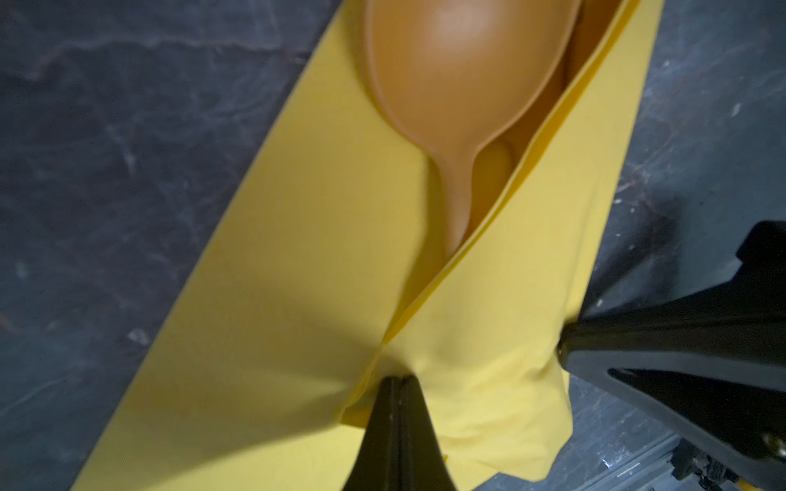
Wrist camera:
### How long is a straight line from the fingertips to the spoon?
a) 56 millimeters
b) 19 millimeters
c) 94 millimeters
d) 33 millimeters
c

